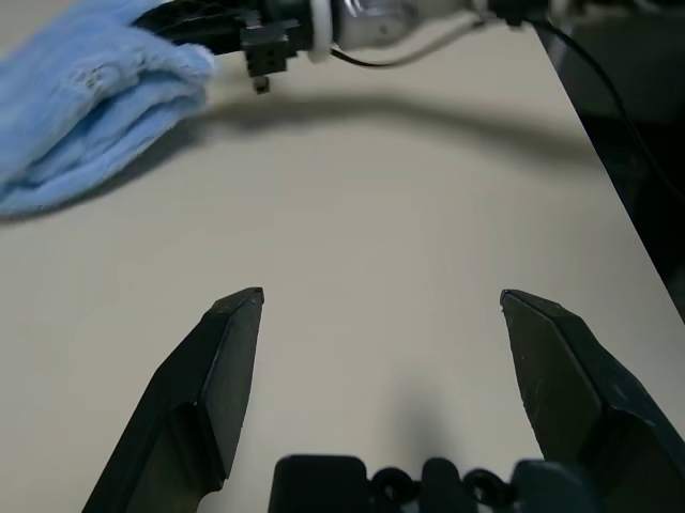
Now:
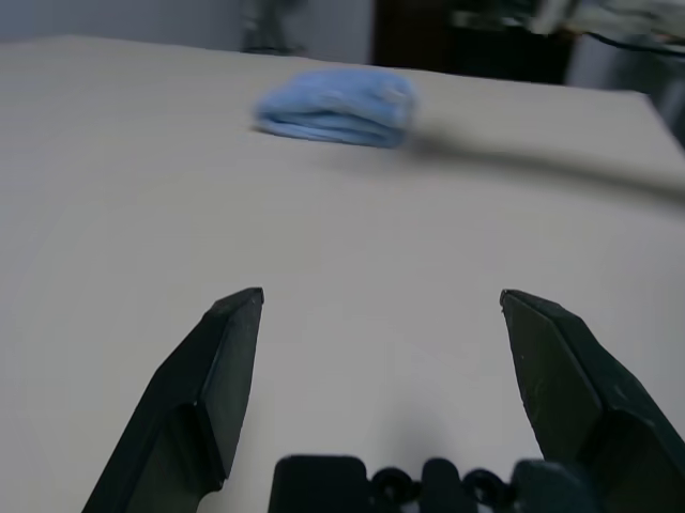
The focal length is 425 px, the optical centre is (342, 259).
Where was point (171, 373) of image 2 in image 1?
on the gripper
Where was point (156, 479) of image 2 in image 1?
on the gripper
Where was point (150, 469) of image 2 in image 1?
on the gripper
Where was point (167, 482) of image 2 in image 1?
on the gripper
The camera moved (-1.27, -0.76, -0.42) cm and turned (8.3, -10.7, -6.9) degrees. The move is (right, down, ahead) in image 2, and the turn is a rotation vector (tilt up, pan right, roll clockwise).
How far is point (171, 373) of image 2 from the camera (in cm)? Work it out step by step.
Match in image 1: it moves with the camera, so can't triangulate
Depth ≈ 8.3 cm
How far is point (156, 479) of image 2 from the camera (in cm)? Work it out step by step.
Match in image 1: it moves with the camera, so can't triangulate
Depth ≈ 6.8 cm
